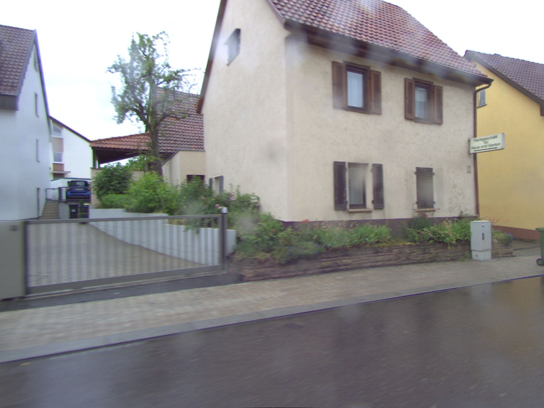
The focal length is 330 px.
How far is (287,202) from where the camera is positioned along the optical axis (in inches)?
327

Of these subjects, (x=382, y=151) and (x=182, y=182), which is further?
(x=182, y=182)

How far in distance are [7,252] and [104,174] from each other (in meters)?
12.2

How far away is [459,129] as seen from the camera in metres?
11.5

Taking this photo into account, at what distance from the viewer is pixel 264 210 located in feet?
30.5

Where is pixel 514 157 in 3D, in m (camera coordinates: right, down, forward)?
(11.57, -2.11, 15.65)

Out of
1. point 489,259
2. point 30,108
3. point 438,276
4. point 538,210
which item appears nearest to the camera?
point 438,276

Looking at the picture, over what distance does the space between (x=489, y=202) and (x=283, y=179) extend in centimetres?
1379

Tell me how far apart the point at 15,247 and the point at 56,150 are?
3930cm

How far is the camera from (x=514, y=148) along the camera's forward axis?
1565 cm

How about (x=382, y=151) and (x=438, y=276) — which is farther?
(x=382, y=151)

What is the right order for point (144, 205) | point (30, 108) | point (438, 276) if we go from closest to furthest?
point (438, 276) → point (144, 205) → point (30, 108)

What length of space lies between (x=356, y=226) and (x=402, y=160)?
2947 mm

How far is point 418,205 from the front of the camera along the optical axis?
10.3 metres

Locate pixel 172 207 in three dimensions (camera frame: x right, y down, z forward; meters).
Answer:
(-3.23, 0.10, 11.01)

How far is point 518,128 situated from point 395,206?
1011 centimetres

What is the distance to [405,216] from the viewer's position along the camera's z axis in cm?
1019

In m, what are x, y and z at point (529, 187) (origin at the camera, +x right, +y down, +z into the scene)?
(11.82, -0.70, 15.00)

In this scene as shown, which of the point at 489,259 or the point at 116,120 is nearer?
the point at 489,259

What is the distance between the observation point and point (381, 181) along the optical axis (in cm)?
987

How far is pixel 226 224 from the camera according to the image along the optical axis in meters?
8.18

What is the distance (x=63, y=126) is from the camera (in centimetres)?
3878

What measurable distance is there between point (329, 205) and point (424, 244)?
2.99 m
